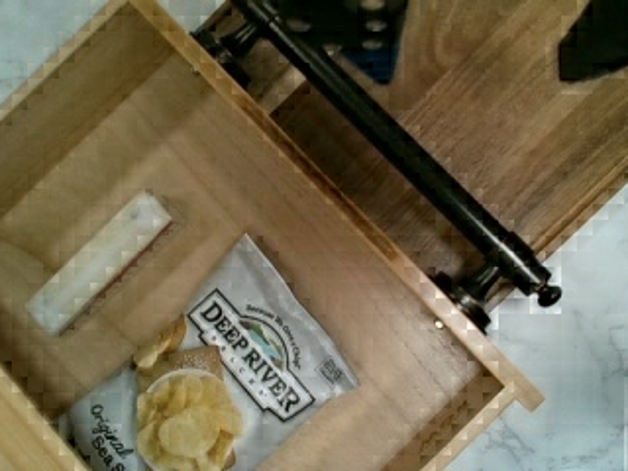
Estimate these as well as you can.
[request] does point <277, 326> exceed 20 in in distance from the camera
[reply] No.
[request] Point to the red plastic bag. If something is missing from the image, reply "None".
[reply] None
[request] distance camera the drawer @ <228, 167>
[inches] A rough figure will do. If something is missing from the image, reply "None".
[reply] Approximately 18 in.
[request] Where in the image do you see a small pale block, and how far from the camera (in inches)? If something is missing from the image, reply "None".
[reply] <101, 260>, 17 in
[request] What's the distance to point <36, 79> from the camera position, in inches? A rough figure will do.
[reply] Approximately 15 in.
